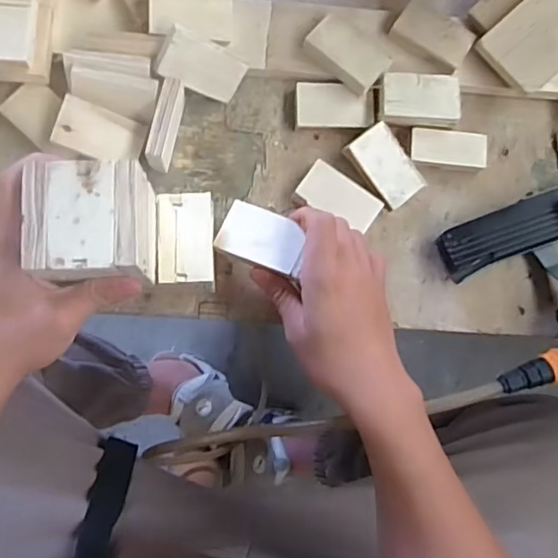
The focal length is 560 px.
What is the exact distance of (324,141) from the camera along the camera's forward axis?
521mm

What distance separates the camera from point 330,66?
1.671 feet

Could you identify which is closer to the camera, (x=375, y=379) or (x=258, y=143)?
(x=375, y=379)

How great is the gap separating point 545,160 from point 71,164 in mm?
437

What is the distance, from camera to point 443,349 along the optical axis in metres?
1.157

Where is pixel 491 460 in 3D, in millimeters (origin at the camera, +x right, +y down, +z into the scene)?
(235, 201, 620)

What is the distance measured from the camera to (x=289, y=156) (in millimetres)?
518

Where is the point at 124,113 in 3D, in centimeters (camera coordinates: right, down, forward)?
(-13.3, -14.3, 48.4)

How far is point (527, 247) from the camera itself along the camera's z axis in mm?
503

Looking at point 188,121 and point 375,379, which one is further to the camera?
point 188,121

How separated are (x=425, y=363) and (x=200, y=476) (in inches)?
23.02

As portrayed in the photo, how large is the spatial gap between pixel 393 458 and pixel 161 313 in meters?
0.221

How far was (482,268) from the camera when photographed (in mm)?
514

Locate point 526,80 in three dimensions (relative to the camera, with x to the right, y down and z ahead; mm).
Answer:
(226, -182, 513)

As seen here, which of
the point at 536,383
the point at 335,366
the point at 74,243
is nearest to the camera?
the point at 74,243

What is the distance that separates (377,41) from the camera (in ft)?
1.696

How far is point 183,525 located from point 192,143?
35.2 cm

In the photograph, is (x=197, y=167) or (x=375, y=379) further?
(x=197, y=167)

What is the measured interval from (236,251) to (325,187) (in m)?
0.105

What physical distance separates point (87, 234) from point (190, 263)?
0.314ft

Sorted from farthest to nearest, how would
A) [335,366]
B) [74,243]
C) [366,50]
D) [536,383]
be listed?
[366,50], [536,383], [335,366], [74,243]

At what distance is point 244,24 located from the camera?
1.668 ft

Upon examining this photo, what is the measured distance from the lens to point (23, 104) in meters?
0.484
